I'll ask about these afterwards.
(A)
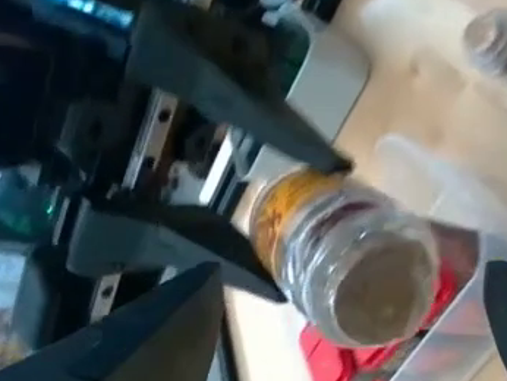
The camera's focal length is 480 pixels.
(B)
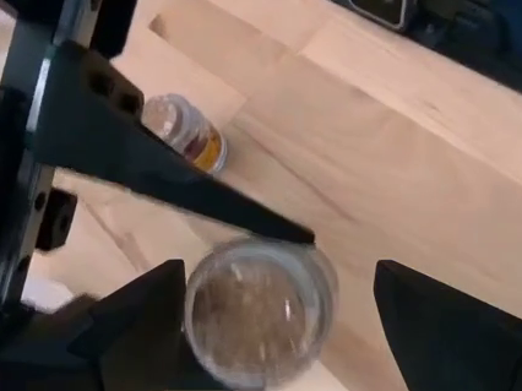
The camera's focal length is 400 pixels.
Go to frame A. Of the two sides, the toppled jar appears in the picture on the right.
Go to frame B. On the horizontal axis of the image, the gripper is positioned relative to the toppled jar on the right.
